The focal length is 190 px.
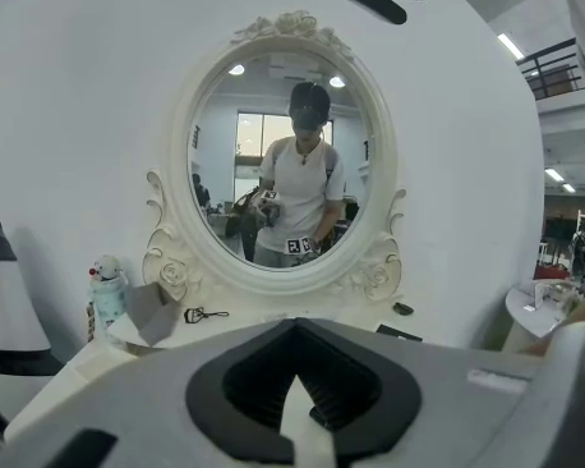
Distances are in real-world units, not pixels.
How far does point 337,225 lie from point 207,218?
32.1cm

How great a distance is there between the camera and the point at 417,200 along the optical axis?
46.4cm

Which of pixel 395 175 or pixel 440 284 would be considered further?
pixel 440 284

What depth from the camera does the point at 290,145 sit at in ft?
1.451

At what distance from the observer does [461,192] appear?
49.1 cm

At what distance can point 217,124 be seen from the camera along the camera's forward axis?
0.398 metres

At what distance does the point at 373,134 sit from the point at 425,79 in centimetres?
28.7

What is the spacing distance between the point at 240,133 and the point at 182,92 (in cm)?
16.7

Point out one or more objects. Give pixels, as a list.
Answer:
- oval mirror (286, 173)

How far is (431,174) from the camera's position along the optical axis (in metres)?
0.459

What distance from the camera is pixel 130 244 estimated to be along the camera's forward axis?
0.392 metres

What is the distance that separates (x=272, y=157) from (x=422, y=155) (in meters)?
0.401

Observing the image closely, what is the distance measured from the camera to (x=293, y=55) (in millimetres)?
379

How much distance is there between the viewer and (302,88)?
1.350 ft

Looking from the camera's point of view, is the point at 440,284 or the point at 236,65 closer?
the point at 236,65

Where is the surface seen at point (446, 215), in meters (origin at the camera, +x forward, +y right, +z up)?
(0.491, 0.461, 0.053)

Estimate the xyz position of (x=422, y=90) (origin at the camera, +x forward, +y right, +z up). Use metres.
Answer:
(0.417, 0.378, 0.414)

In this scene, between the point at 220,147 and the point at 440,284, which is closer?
the point at 220,147
